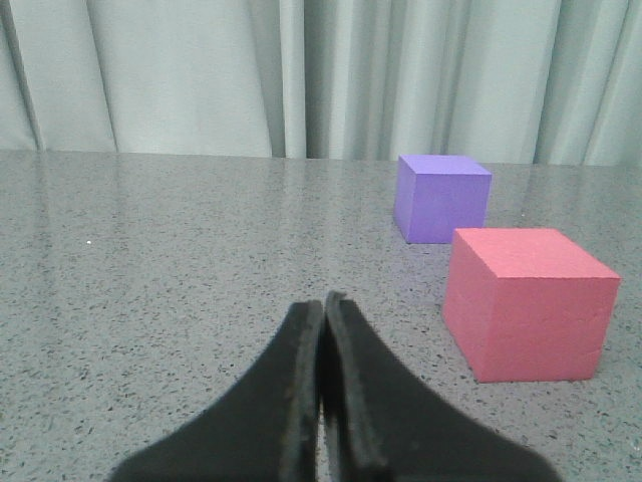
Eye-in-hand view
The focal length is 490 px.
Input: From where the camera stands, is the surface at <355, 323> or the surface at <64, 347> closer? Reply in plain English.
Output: The surface at <355, 323>, I think.
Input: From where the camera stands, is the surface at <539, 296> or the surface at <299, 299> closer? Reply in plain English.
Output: The surface at <539, 296>, I think.
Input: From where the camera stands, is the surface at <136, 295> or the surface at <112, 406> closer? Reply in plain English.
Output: The surface at <112, 406>, I think.
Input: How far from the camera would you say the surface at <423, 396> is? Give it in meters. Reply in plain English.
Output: Around 0.075 metres.
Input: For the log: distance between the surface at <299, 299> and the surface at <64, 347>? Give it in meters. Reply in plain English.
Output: Roughly 0.132 metres.
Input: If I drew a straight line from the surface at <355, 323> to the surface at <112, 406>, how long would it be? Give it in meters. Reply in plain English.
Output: Close to 0.166 metres.
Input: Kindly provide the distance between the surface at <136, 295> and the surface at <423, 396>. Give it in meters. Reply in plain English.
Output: I'd say 0.270 metres.
